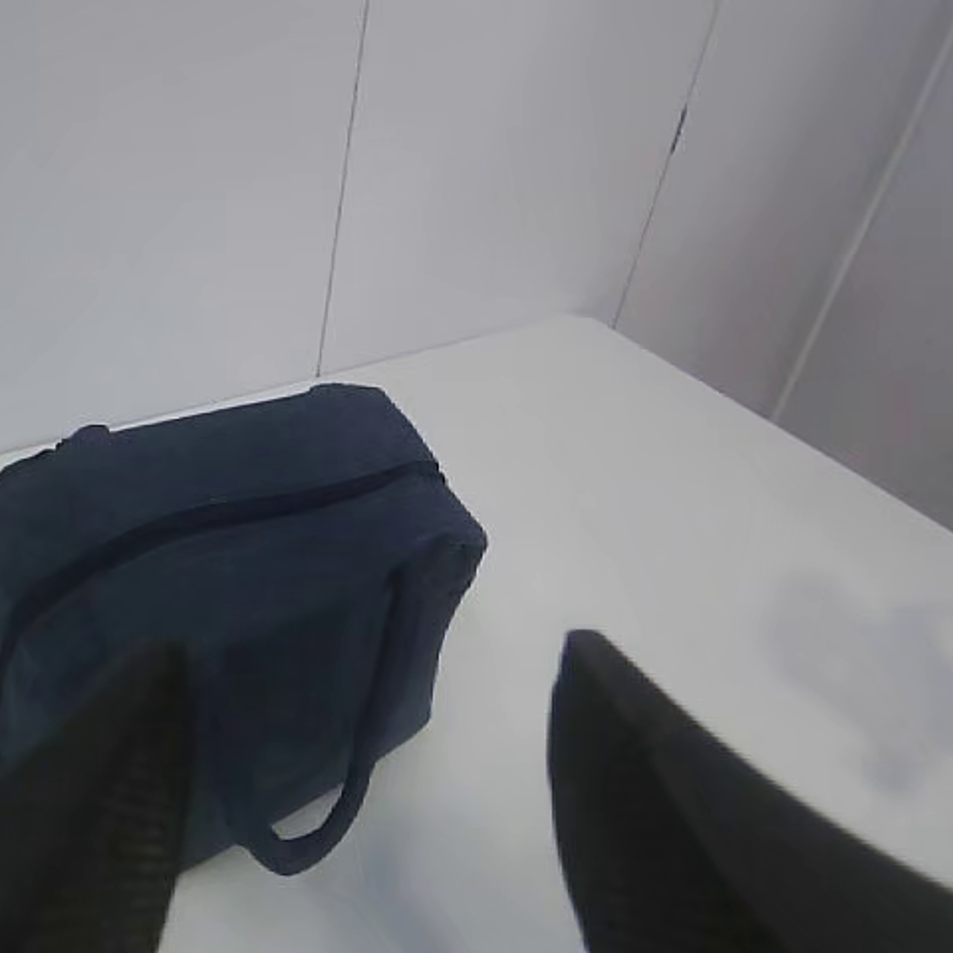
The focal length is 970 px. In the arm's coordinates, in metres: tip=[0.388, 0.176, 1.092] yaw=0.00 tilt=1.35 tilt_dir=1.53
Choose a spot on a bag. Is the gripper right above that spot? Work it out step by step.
Bag: at (288, 537)
Spot straight below the gripper: below the picture
Offset right in the picture ≈ -0.005 m
Offset up in the picture ≈ 0.178 m
Picture right, in the arm's axes = (cos(yaw), sin(yaw)) = (cos(0.00), sin(0.00)) = (1.000, 0.000)
Picture up, in the arm's axes = (-sin(yaw), cos(yaw)) = (0.000, 1.000)
Move = offset right * picture right + offset up * picture up = -0.005 * (1.000, 0.000) + 0.178 * (0.000, 1.000) = (-0.005, 0.178) m
New position = tip + move = (0.388, 0.176) + (-0.005, 0.178) = (0.383, 0.354) m
Length of the move = sqrt((-0.005)^2 + 0.178^2) = 0.178 m
Lined up (within 0.02 m)? 0.178 >= 0.02, so no
